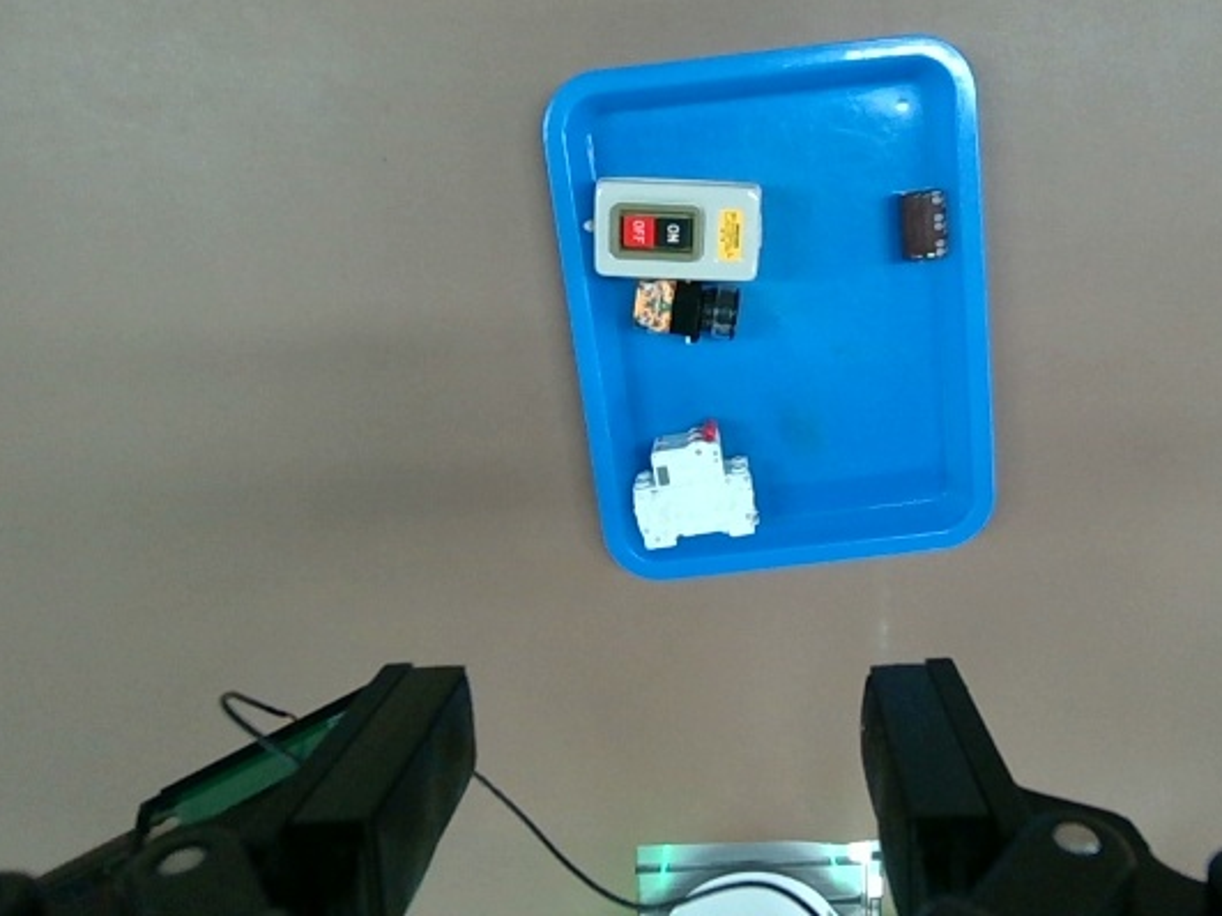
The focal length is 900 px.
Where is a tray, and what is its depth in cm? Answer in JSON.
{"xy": [848, 387], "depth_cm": 59.7}
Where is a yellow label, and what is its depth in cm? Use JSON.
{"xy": [730, 224], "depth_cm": 52.0}
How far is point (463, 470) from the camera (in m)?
0.607
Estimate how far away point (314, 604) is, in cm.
62.9
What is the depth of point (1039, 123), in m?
0.557
